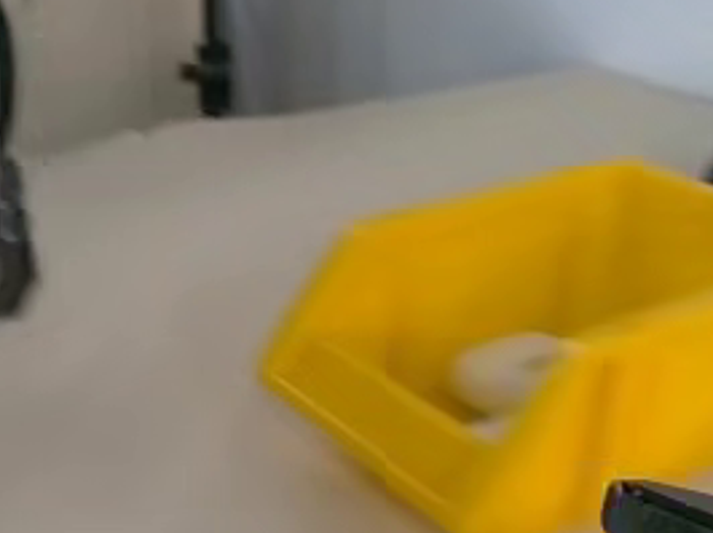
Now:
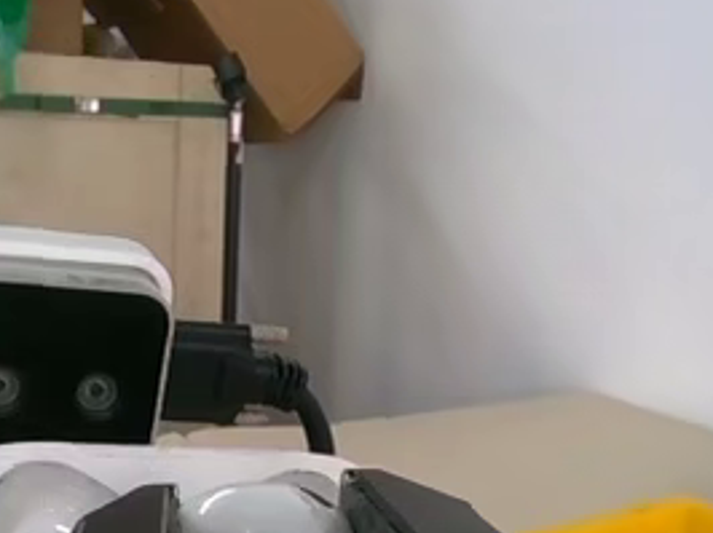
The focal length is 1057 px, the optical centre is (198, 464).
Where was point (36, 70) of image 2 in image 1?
out of view
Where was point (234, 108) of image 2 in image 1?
out of view
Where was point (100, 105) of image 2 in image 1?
out of view
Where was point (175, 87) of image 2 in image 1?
out of view
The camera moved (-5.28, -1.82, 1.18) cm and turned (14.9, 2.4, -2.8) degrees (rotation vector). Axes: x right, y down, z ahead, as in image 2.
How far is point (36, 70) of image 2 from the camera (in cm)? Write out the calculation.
Match in image 1: out of view, so can't triangulate
Estimated depth ≈ 100.4 cm
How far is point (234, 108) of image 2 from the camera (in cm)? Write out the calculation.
Match in image 1: out of view, so can't triangulate
Estimated depth ≈ 108.5 cm
